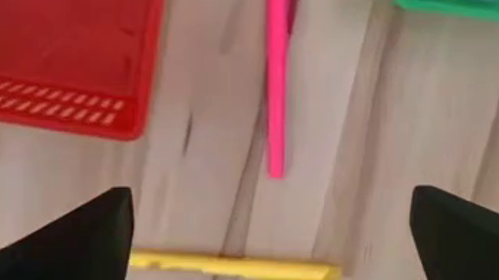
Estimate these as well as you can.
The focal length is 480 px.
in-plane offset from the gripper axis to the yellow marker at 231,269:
1.3 cm to the left; 12.7 cm down
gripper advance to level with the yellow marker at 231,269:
15.2 cm
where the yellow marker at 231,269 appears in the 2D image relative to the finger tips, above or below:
below
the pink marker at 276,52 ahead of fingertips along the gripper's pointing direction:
17.2 cm
